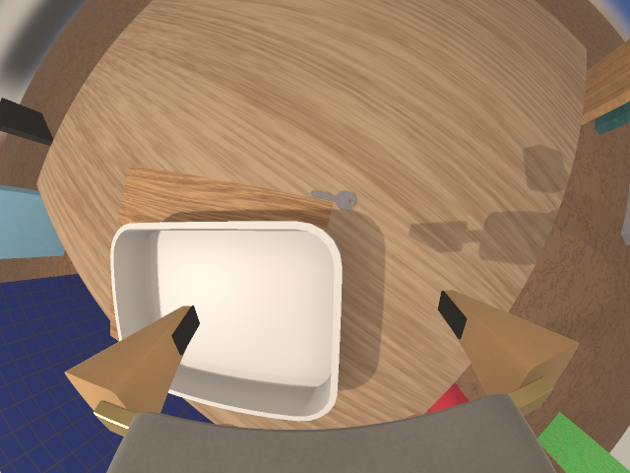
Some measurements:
<question>up or down in the picture so the gripper points at the key at (x=339, y=198)
A. down
B. up</question>
<answer>B</answer>
<question>With respect to the gripper, is the bin at (x=239, y=309) located on the left or on the right?
A. right
B. left</question>
<answer>B</answer>
<question>What's the left-right separation from the fingertips to the key at (x=339, y=198)?
A. 2.7 centimeters left
B. 2.7 centimeters right</question>
<answer>B</answer>
<question>Across and up/down, how far is the spot at (x=360, y=78) from where the TCP is pointing?
A. 5.8 centimeters left, 15.8 centimeters down
B. 5.8 centimeters right, 15.8 centimeters down
C. 5.8 centimeters left, 15.8 centimeters up
D. 5.8 centimeters right, 15.8 centimeters up</question>
<answer>D</answer>
